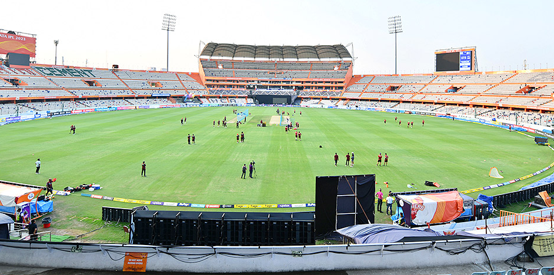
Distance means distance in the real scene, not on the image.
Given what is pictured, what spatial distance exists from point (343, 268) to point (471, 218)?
9.60 metres

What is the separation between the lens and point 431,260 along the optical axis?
33.2 feet

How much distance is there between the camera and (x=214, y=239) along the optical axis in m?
12.9

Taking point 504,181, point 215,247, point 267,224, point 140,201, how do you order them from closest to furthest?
point 215,247 → point 267,224 → point 140,201 → point 504,181

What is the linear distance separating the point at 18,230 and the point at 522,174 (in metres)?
28.9

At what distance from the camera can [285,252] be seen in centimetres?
984

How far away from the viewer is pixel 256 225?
1290 centimetres

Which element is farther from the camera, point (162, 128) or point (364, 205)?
point (162, 128)

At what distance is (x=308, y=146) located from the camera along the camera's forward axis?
36.3m

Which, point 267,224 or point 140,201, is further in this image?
point 140,201

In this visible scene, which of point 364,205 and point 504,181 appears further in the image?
point 504,181

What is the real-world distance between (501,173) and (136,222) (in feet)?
78.0

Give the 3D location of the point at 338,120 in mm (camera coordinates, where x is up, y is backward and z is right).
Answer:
(2749, -63032, 10172)

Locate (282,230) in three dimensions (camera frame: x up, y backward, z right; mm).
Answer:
(-3124, -12724, 187)

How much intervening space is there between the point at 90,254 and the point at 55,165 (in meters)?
19.8

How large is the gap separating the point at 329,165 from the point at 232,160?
7349mm

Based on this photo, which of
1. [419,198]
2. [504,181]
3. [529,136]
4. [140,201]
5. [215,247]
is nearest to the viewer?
[215,247]

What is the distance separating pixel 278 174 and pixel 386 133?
2607 cm

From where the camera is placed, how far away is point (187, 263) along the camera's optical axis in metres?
9.71

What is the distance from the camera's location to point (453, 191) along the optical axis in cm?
1726

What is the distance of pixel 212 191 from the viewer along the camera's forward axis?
69.0 feet

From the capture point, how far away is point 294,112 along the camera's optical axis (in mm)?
74412

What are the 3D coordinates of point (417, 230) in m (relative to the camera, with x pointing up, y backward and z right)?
(-2.97, -11.99, 4.46)
